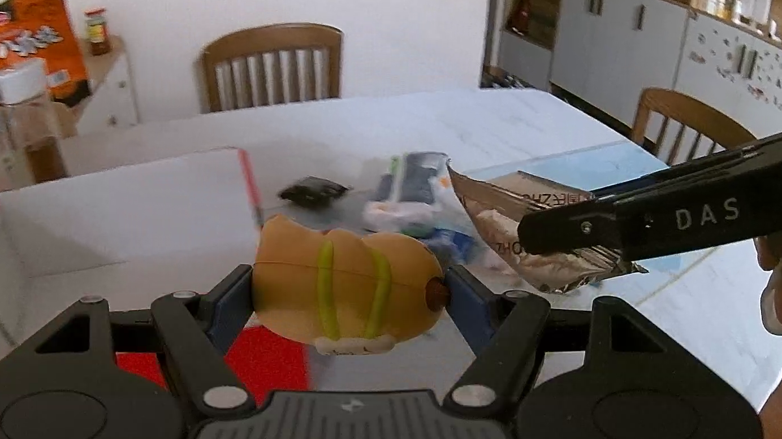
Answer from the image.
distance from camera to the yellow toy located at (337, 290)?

0.132m

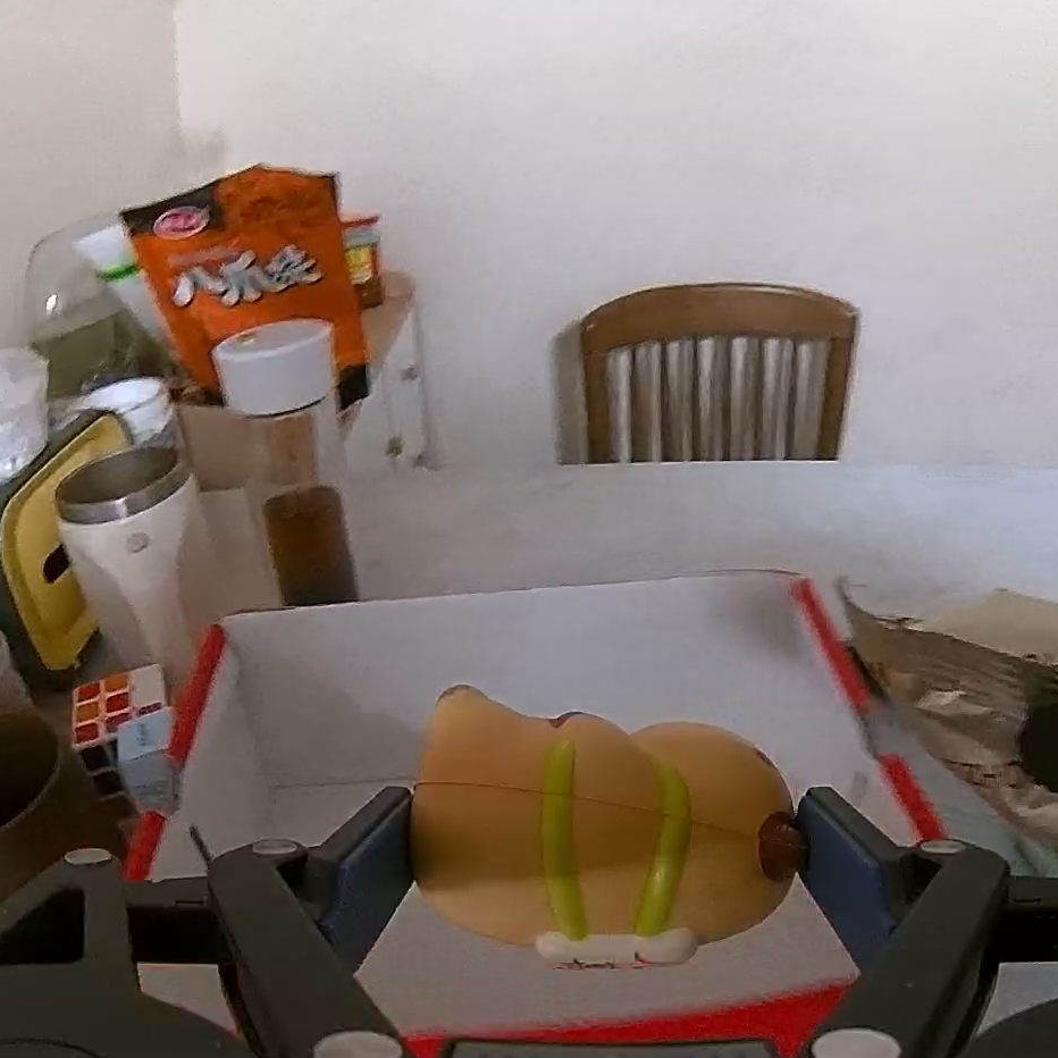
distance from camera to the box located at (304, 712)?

0.401m

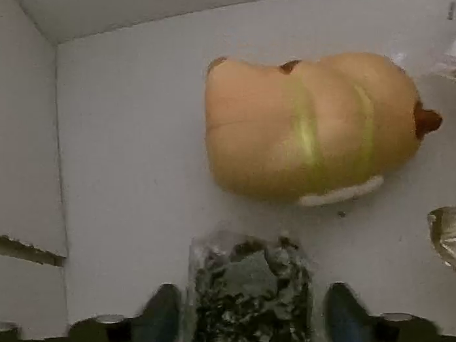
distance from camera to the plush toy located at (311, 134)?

0.138m

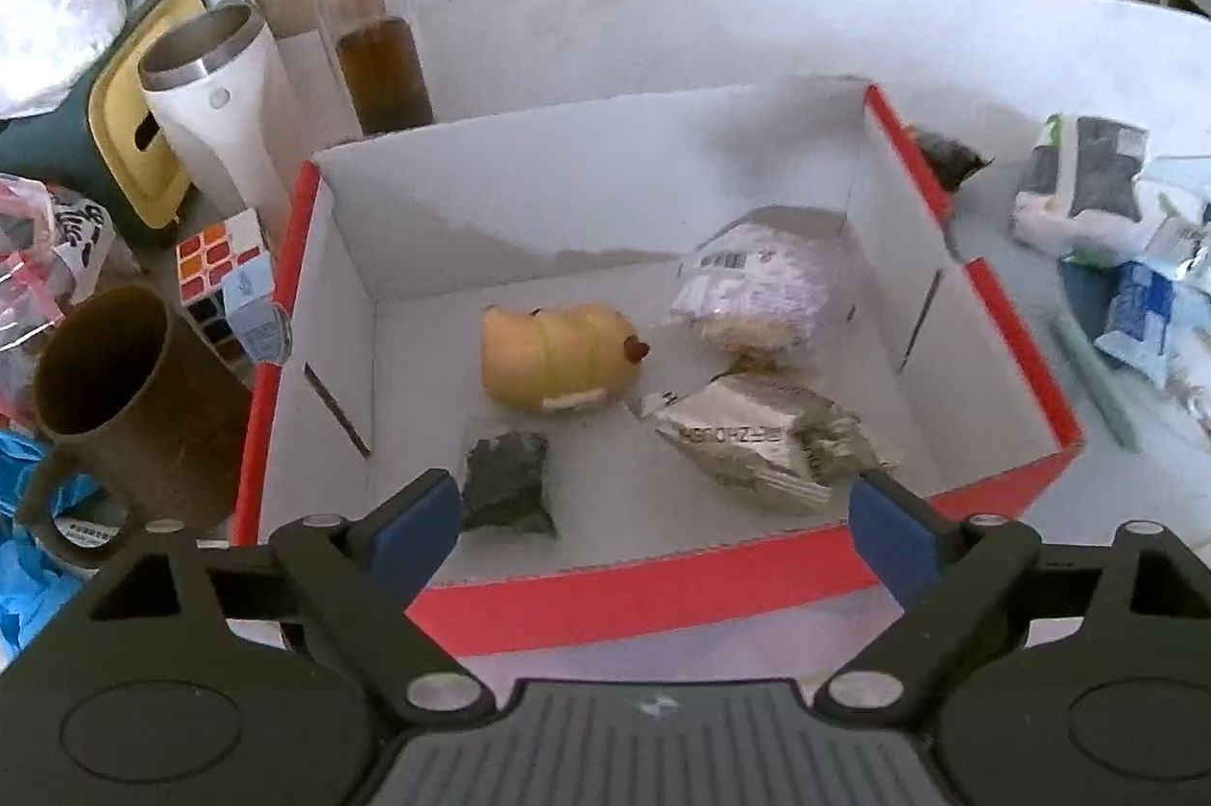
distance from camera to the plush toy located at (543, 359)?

0.310m

